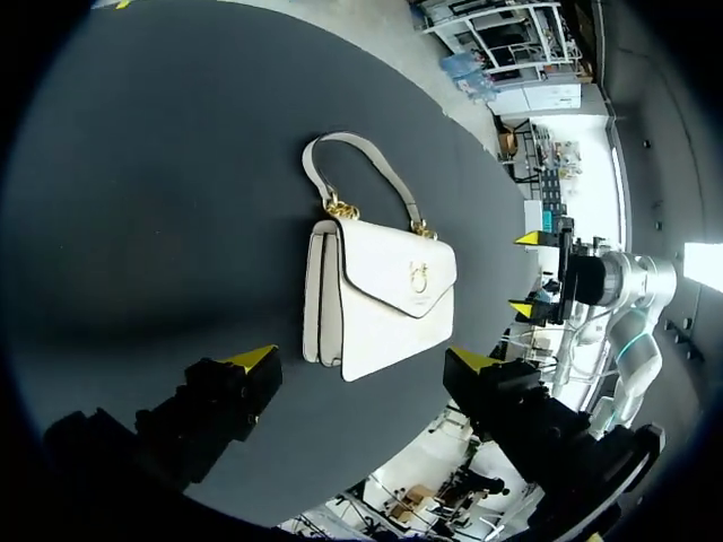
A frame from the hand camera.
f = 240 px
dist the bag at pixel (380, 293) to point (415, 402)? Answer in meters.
0.299 meters.
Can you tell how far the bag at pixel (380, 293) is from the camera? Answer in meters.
0.212 meters.
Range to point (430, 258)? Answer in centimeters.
27.6 centimeters.
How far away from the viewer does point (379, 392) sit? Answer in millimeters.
313 millimeters.
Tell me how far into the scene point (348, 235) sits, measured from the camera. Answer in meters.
0.193 meters.
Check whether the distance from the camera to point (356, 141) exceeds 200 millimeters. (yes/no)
Yes.
